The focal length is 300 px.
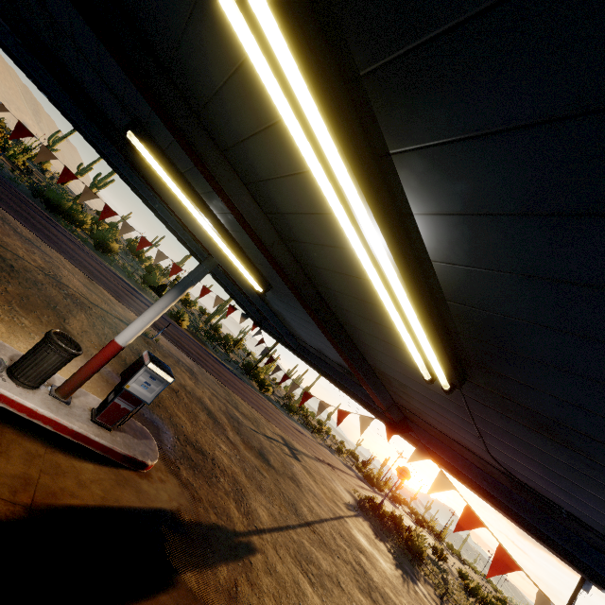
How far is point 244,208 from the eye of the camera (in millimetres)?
2928

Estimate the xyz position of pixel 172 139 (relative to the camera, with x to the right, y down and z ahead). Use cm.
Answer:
(-148, -185, 344)

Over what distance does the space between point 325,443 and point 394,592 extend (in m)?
36.6

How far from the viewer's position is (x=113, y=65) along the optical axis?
3.07 meters

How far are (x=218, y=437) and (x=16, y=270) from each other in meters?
8.34

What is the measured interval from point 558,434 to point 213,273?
8296mm

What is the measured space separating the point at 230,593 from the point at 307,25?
7.74 m

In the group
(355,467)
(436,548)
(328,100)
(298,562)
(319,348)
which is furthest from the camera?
(355,467)

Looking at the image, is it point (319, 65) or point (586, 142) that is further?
point (319, 65)

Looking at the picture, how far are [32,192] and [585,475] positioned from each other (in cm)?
2921

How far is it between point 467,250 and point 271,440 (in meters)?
18.4

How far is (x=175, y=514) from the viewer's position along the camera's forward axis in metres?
6.01

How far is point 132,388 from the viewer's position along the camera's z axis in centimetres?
602

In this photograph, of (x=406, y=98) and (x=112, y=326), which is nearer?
(x=406, y=98)

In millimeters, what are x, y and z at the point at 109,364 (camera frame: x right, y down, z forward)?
(-5717, 1831, 8945)

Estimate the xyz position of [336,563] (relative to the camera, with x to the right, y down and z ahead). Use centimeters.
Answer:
(116, 900, 1041)

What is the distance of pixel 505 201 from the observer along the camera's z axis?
116 centimetres

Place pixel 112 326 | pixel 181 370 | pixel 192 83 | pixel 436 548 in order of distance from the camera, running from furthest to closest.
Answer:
pixel 436 548 > pixel 181 370 > pixel 112 326 > pixel 192 83

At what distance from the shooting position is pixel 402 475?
26688 mm

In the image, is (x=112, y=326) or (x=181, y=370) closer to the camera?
(x=112, y=326)

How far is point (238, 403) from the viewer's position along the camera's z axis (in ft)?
61.3

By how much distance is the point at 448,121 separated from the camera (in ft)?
3.59

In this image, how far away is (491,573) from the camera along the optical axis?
3426 mm
